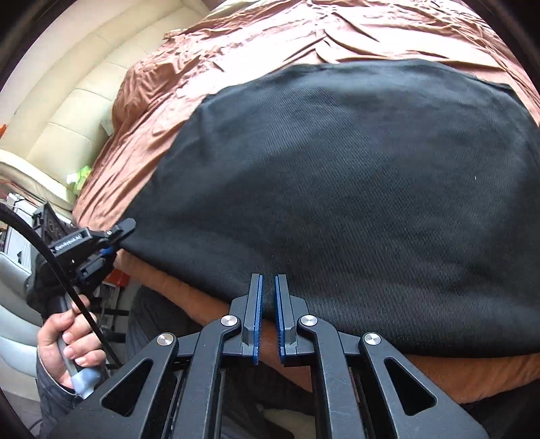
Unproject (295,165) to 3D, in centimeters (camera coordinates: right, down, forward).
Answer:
(2.1, -5.2, 15.8)

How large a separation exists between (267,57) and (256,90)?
0.550 feet

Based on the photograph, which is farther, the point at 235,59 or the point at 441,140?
the point at 235,59

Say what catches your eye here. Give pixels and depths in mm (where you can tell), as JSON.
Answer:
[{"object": "garment", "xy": [338, 186], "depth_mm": 135}, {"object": "cream padded wall", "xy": [68, 118]}]

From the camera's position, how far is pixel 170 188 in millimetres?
232

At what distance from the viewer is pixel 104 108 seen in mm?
593

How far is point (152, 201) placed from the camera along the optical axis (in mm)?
245

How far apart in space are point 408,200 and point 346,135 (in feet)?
0.237

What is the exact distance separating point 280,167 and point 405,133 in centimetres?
10.4

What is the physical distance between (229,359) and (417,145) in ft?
0.559

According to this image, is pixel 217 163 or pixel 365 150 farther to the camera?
pixel 217 163

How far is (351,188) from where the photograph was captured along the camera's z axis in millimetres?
130

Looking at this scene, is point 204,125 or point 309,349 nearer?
point 309,349

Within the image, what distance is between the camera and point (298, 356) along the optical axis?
70 millimetres

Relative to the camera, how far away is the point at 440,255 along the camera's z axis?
9.0cm

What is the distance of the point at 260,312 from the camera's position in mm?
95

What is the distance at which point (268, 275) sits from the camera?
14.0 cm

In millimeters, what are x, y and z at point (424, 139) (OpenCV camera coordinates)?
(114, -69, 115)
